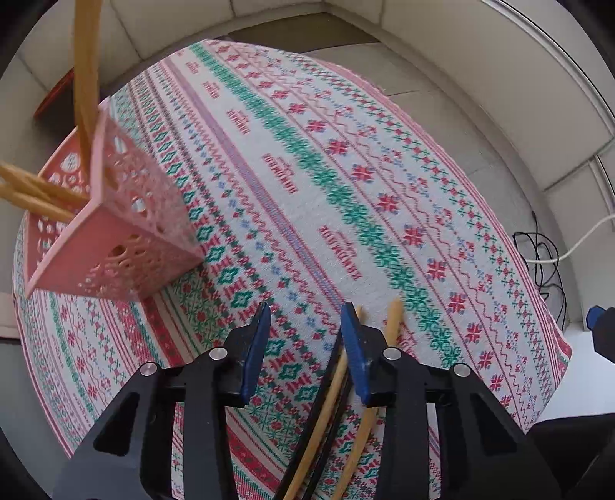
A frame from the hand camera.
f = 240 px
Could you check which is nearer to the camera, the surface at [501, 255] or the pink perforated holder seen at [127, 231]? pink perforated holder seen at [127, 231]
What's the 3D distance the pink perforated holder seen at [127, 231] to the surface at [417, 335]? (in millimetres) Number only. 170
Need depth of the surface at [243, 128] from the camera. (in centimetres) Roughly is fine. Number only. 18
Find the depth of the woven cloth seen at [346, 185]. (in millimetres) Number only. 163
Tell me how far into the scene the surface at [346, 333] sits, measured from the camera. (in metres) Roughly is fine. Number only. 0.11
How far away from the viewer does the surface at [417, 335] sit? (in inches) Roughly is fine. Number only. 5
